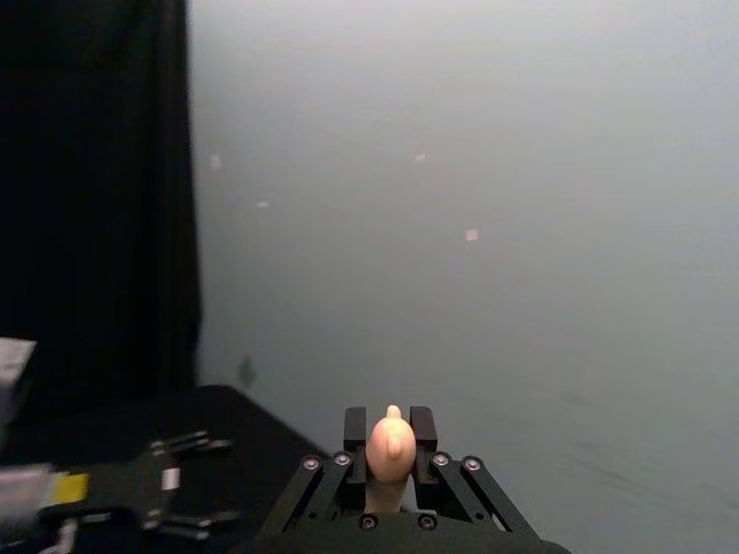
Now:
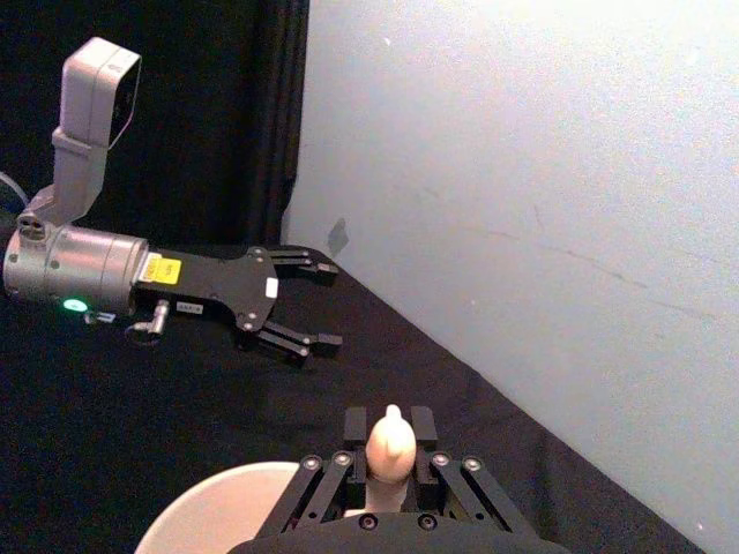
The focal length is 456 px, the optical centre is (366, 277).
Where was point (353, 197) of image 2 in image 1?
[256, 337]
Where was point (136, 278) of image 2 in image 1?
[42, 505]
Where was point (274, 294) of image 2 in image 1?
[173, 485]
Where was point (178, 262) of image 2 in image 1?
[82, 476]
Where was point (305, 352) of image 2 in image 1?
[203, 535]
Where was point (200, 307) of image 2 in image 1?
[106, 515]
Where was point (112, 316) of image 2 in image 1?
[19, 543]
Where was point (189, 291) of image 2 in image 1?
[94, 503]
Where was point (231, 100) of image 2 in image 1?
[131, 259]
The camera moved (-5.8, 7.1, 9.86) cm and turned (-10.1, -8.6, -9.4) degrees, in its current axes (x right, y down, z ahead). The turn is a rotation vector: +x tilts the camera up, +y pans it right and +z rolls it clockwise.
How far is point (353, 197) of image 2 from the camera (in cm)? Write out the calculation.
Same point in image 1: (256, 337)
Lens distortion: small
With the camera's turn undone = (256, 337) rotated by (10.1, 8.6, 9.4) degrees = (325, 243)
Disparity in y = 243 - 197 = 46 px
Pixels from centre = 243 - 277 = -34 px
Depth = (focal length · move down - pixels from centre · move ahead) / disparity = (456 · 7.1 - (-34) · 9.86) / 46 = (3237.6 - (-335.24)) / 46 = 3572.84 / 46 = 77.7 cm
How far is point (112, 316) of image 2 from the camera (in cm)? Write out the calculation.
Same point in image 1: (19, 543)
Lens distortion: small
With the camera's turn undone = (19, 543) rotated by (10.1, 8.6, 9.4) degrees = (109, 382)
Disparity in y = 382 - 316 = 66 px
Pixels from centre = 382 - 277 = 105 px
Depth = (focal length · move down - pixels from centre · move ahead) / disparity = (456 · 7.1 - 105 · 9.86) / 66 = (3237.6 - 1035.3) / 66 = 2202.3 / 66 = 33.4 cm
